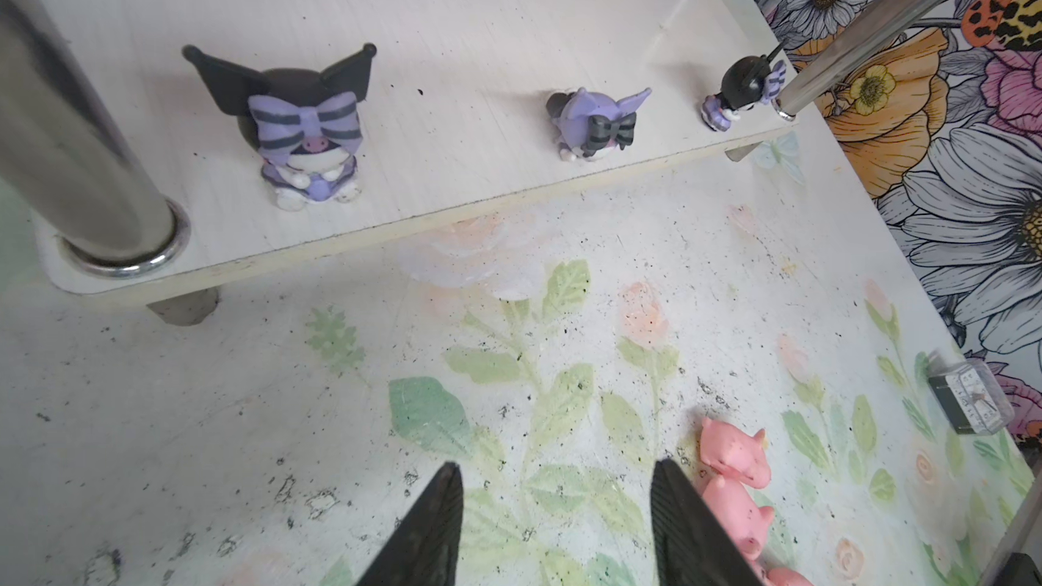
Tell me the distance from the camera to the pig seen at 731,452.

258 millimetres.

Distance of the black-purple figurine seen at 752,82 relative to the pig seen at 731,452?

230 millimetres.

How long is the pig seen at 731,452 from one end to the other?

41 millimetres.

